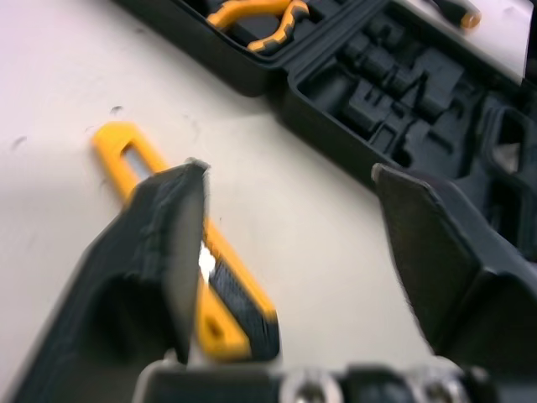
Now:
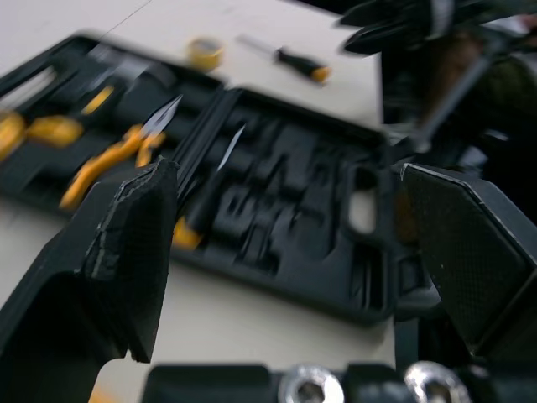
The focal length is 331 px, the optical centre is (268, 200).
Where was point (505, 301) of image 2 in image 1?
on the gripper
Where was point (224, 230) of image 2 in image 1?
[358, 113]
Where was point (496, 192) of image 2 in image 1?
on the gripper
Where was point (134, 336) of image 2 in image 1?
on the gripper
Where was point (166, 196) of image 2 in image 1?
on the gripper
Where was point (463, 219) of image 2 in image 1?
on the gripper
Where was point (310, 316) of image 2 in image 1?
hidden
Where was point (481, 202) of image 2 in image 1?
on the gripper
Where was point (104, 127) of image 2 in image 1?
out of view
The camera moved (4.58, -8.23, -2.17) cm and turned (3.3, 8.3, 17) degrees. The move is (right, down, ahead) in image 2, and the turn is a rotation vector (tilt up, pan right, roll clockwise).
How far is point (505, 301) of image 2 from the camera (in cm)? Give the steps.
Match in image 1: it moves with the camera, so can't triangulate
Estimated depth: about 6.0 cm
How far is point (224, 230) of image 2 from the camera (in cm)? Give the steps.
Match in image 1: (358, 113)
Lens distortion: small
Without the rotation = (358, 113) rotated by (-3.3, -8.3, -17) degrees = (283, 120)
Disparity in y = 120 - 230 = -110 px
Pixels from centre = 120 - 200 = -80 px
Depth = (focal length * move down - pixels from centre * move ahead) / disparity = (331 * (-8.23) - (-80) * (-2.17)) / (-110) = (-2724.13 - 173.6) / (-110) = -2897.73 / (-110) = 26.3 cm
